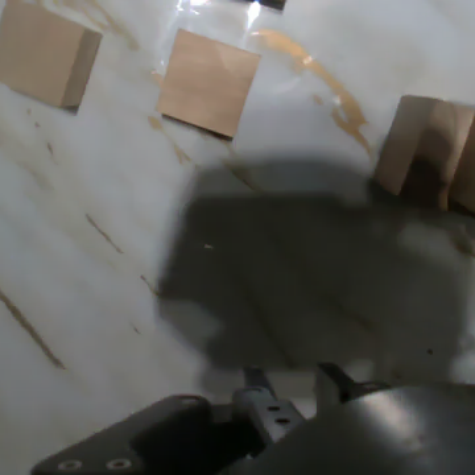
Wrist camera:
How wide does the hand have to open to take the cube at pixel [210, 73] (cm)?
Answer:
4.9
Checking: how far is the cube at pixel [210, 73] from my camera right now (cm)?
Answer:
35.0
